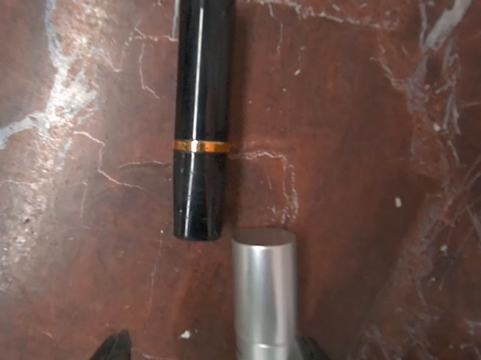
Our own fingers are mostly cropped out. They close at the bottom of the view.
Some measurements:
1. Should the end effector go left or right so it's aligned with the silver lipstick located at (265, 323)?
right
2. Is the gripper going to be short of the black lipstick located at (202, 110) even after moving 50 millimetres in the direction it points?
nope
